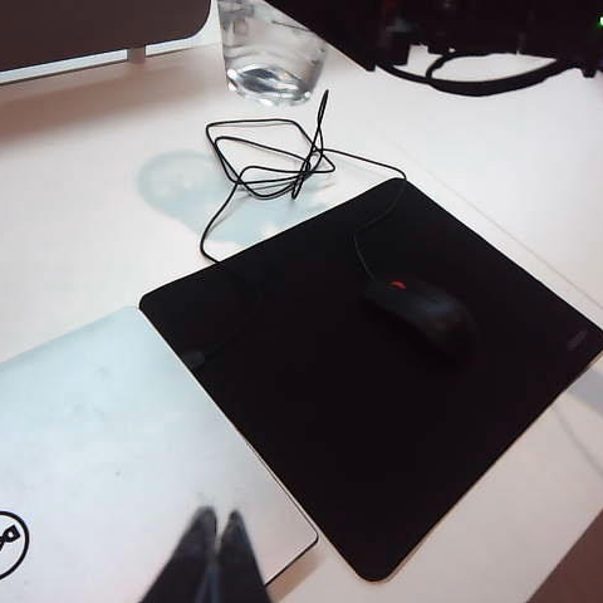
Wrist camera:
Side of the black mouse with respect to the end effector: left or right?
Right.
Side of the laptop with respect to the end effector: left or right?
Left.
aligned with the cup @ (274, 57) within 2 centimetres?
No.
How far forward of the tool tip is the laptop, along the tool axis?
Around 20.0 centimetres.
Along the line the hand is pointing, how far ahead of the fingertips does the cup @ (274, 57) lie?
Around 33.6 centimetres.
